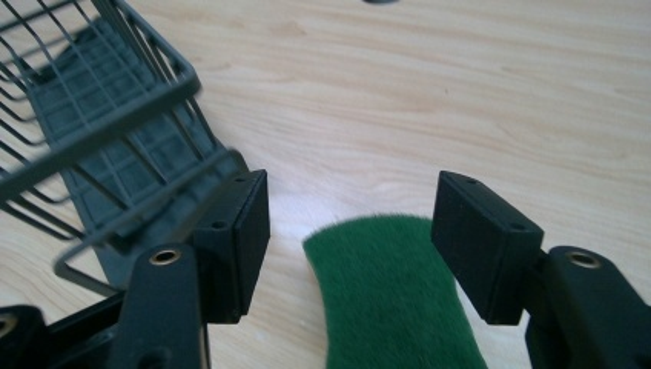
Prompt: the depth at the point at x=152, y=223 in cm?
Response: 18.0 cm.

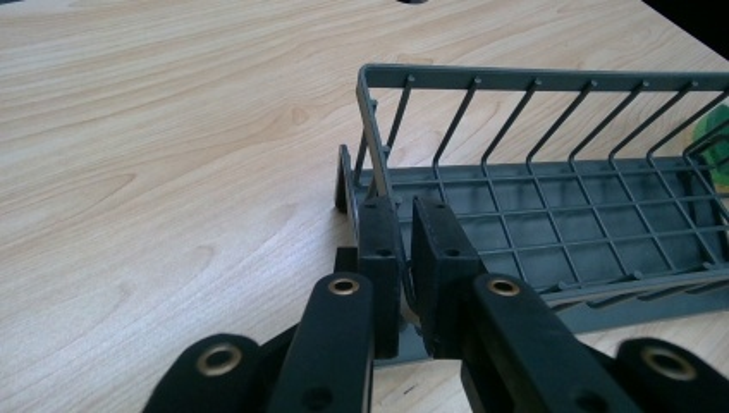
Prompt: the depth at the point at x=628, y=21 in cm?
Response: 38.5 cm.

